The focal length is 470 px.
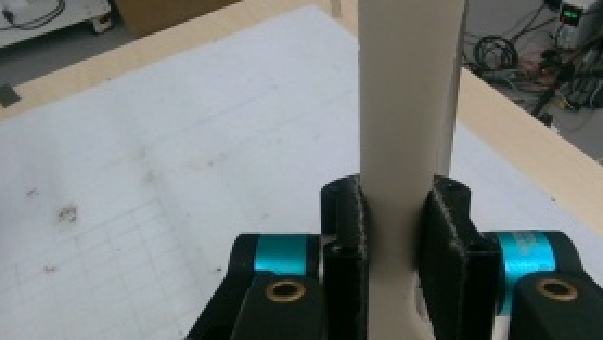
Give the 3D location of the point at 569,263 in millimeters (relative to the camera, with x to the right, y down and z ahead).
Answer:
(45, 16, 75)

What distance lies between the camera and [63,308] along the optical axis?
0.35 metres

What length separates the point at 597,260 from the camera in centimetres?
30.5

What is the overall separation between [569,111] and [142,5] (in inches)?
63.53

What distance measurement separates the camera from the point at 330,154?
0.42 metres

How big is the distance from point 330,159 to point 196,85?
0.634 ft

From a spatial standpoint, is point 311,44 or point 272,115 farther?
point 311,44

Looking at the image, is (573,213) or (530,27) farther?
(530,27)

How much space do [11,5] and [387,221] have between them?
243.8 cm

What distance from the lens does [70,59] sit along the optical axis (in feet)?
6.35

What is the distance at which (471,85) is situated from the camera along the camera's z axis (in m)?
0.48

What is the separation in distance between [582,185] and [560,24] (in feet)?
4.35

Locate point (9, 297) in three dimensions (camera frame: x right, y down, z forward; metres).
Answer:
(-0.220, 0.098, 0.369)

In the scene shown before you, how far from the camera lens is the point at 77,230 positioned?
1.332ft

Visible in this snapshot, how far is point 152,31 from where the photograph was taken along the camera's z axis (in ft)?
6.68

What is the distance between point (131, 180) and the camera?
17.21 inches

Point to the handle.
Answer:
(415,70)

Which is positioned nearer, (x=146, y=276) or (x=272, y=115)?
(x=146, y=276)
